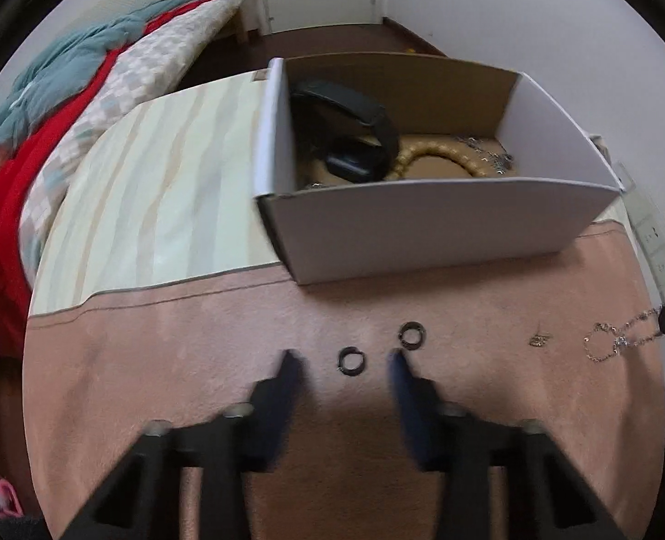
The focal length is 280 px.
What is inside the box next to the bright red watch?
The watch in the box is black, not red, and a tan beaded bracelet is next to it.

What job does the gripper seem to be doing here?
Putting jewelry into a box

What is the depth value of the open white cardboard box at (x=432, y=228) in centimetres?
In this image, the depth of the open white cardboard box at (x=432, y=228) is roughly 10.8cm.

What distance is the striped cloth at (x=166, y=177) from the camera at in centimetres?
The z-distance from the camera to the striped cloth at (x=166, y=177) is 19.1cm.

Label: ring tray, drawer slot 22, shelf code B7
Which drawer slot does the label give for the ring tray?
The label gives drawer slot 22.

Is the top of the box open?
Yes, it's open.

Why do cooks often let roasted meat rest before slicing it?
Resting helps the meat hold on to its juices when it is cut.

